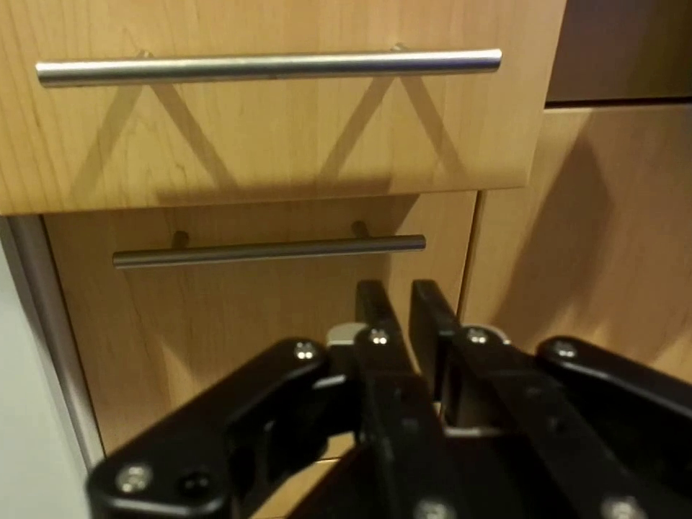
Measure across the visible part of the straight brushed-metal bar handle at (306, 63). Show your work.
Physical size ≈ 20.6 cm
Edges: (36, 72), (501, 57)
Apparent size = √((501 − 36)² + (72 − 57)²) = 465 px
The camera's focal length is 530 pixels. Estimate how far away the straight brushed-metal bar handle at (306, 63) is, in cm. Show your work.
Distance from the camera = focal length × physical size / apparent size = 530 × 20.6 / 465 = 23.5 cm
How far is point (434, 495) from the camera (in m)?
0.07
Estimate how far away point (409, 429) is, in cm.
8.7
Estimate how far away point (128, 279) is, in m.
0.38
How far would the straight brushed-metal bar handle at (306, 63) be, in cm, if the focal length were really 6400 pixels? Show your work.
Distance from the camera = focal length × physical size / apparent size = 6400 × 20.6 / 465 = 283.5 cm
